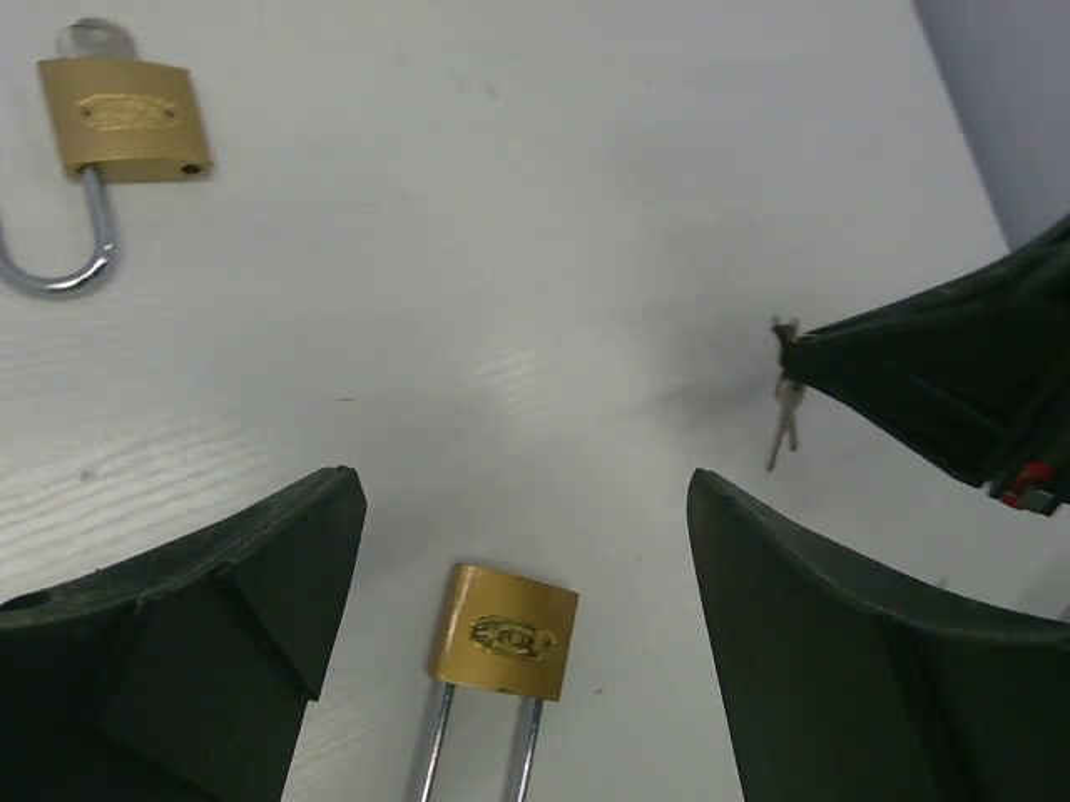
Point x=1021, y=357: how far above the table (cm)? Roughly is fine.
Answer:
17 centimeters.
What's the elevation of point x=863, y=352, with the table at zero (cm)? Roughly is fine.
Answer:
12 centimeters.
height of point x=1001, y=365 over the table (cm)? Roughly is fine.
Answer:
16 centimeters.
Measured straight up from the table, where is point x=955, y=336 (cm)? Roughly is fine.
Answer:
15 centimeters.
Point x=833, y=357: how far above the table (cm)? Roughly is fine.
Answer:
11 centimeters.
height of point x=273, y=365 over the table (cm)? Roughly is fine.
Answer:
0 centimeters.
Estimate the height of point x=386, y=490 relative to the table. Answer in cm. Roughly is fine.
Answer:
0 centimeters.
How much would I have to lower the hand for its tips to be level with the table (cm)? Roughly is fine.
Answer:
13 centimeters.
